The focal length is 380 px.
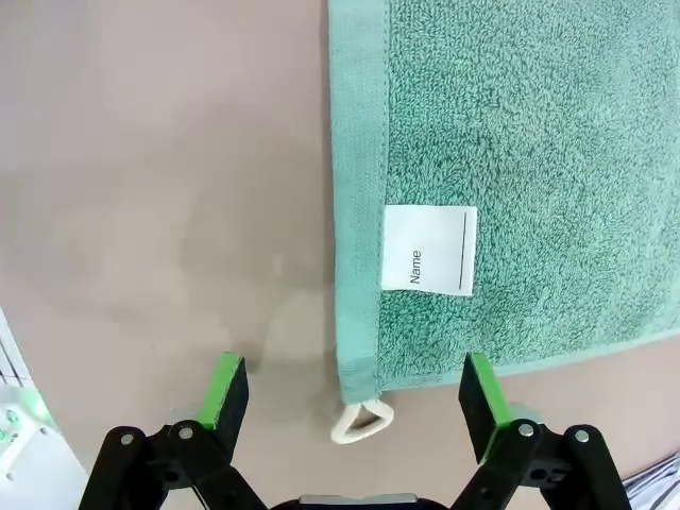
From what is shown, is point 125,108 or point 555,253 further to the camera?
point 555,253

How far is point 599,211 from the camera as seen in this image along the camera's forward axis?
137mm

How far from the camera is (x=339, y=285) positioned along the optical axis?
5.43 inches

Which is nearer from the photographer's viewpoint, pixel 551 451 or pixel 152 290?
pixel 551 451

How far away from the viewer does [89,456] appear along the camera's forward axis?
0.555ft

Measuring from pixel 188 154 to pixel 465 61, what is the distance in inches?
3.78

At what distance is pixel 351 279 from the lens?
137 millimetres

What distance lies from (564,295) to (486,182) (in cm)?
6.9

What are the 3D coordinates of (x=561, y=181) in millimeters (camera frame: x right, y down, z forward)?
(85, -32, 130)

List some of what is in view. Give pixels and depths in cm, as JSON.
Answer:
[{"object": "name label", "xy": [427, 250], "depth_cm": 13.5}]

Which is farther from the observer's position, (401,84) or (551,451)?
(401,84)

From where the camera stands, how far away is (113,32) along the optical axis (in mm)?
94

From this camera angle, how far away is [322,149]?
0.392 ft

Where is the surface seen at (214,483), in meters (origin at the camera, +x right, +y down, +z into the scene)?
(-0.029, 0.050, 0.074)

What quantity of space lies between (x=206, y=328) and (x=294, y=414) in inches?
2.25

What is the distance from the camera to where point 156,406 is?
6.13 inches

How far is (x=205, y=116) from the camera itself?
0.363 feet

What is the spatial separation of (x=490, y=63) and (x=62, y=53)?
0.486ft
